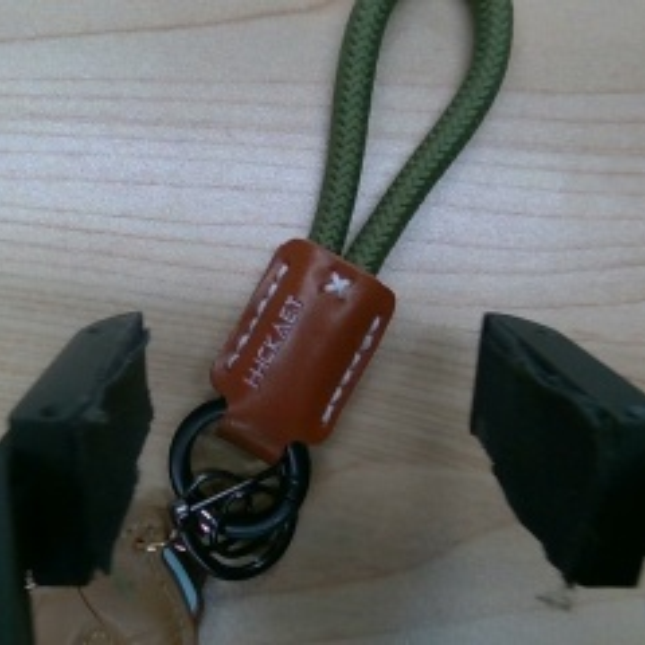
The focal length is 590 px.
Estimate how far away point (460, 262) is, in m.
0.12
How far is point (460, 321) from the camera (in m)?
0.12
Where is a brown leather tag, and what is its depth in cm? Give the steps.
Location: (299, 348)
Opposite edges: (245, 446), (346, 263)
Span in the image = √((346 - 245)² + (446 - 263)²) = 209 px
Real span ≈ 3.8 cm
Distance from the camera = focal length × real span / span in the image = 590 × 3.8 / 209 = 10.7 cm
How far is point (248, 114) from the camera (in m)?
0.12
